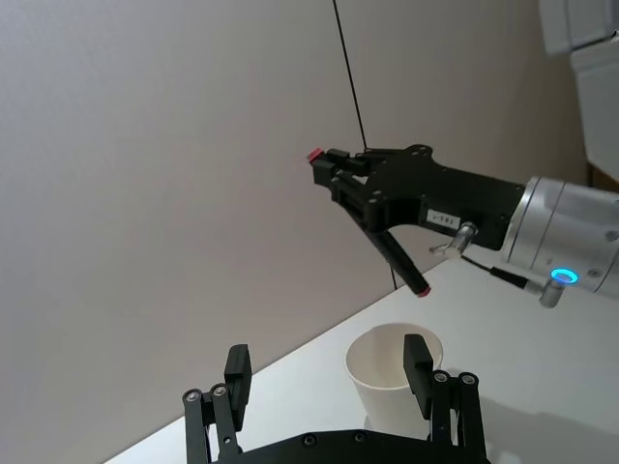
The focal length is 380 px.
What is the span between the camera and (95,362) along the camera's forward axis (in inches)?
16.94

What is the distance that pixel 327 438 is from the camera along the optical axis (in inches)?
4.64

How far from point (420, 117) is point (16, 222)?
0.54 meters

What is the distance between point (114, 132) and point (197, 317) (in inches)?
9.44

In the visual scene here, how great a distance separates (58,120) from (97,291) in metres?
0.18

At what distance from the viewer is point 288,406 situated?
465 mm

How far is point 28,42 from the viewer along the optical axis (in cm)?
35.0

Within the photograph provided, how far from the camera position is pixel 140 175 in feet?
1.38

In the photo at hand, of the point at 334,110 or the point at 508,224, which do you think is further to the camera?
the point at 334,110

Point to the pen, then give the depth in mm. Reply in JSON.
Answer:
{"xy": [401, 266], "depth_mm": 290}

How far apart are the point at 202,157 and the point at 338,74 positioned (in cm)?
21.6

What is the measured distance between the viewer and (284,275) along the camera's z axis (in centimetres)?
53.7

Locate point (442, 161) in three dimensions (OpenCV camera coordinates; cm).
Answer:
(22.0, -10.8, 63.8)

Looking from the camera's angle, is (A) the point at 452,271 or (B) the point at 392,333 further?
(A) the point at 452,271

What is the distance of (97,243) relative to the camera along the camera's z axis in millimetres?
410

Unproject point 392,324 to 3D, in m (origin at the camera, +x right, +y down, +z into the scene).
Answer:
(0.081, 0.098, 0.380)

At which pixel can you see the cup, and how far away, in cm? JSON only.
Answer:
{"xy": [392, 371], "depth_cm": 38.9}

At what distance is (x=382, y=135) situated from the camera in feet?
1.87
